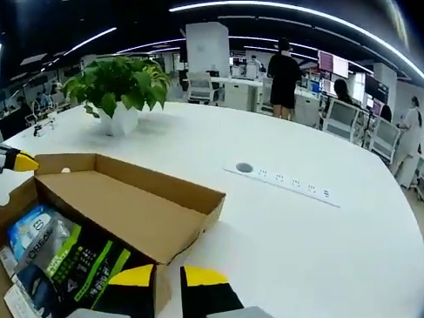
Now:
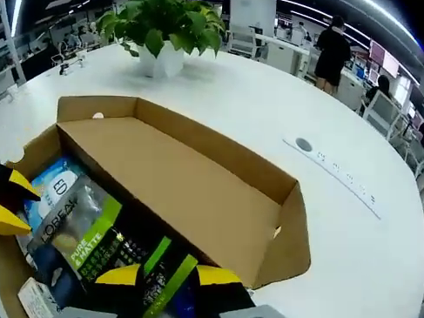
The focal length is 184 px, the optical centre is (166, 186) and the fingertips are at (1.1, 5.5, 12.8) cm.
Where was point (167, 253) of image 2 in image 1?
[110, 251]
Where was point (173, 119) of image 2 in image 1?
[126, 169]
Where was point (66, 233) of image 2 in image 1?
[44, 254]
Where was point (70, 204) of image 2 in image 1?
[47, 234]
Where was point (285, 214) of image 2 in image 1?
[210, 219]
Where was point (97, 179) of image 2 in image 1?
[66, 214]
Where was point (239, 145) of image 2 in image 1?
[176, 179]
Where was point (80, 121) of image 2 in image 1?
[52, 174]
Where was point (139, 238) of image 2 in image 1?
[93, 246]
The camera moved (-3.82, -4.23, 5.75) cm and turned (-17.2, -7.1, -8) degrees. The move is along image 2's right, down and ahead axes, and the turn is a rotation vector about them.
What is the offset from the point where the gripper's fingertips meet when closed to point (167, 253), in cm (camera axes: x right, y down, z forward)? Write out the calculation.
Match in image 1: (110, 251)
Lens distortion: small
Without the rotation = (110, 251) rotated by (17.2, 7.1, 8) degrees = (132, 186)
Parallax in y = 186 − 253 = -67 px
Pixels from centre = 186 − 186 = 0 px
Depth = (focal length × move down − pixels from centre × move ahead) / parallax = (184 × (-4.23) − 0 × 5.75) / (-67) = (-778.32 − 0) / (-67) = -778.32 / (-67) = 11.6 cm
Right of the camera ≈ 0.1 cm
Down from the camera ≈ 4.5 cm
Offset = (right, down, depth) − fingertips = (0.1, 4.5, 11.6) − (1.1, 5.5, 12.8) = (-1.0, -1.0, -1.2) cm
Would closing now pinch that exact spot? maybe
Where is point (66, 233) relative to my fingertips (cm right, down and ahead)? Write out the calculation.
Match in image 1: (44, 254)
Lens distortion: too large to triangulate
Depth by eye ≈ 16.0 cm
Right of the camera ≈ -10.0 cm
Down from the camera ≈ 4.7 cm
Offset = (right, down, depth) − fingertips = (-10.0, 4.7, 16.0) − (1.1, 5.5, 12.8) = (-11.1, -0.8, 3.2) cm
Would closing now pinch that exact spot? no
